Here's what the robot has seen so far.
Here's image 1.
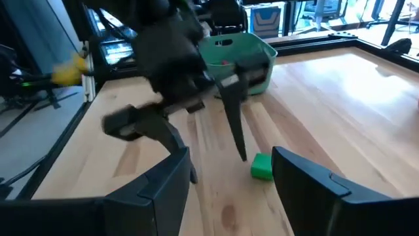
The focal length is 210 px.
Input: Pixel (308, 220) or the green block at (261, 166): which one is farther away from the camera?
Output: the green block at (261, 166)
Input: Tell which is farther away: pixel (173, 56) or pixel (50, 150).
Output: pixel (50, 150)
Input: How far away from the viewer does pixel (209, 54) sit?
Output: 553 mm
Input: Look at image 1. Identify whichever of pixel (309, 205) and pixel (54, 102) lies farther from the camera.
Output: pixel (54, 102)
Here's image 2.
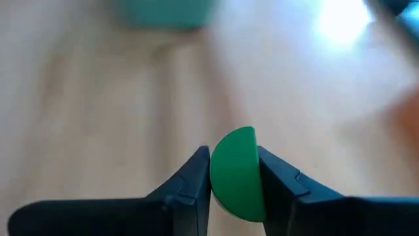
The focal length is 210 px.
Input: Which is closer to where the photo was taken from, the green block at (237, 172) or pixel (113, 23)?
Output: the green block at (237, 172)
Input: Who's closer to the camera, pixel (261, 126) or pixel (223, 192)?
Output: pixel (223, 192)
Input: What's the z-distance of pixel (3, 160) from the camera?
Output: 152 mm
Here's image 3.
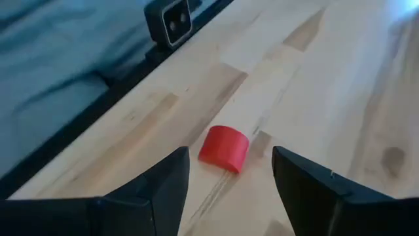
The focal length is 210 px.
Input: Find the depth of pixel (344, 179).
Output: 69 mm
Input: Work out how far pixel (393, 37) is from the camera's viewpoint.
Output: 274 mm
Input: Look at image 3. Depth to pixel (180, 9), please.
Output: 238 mm
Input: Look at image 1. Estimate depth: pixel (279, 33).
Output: 3344 mm
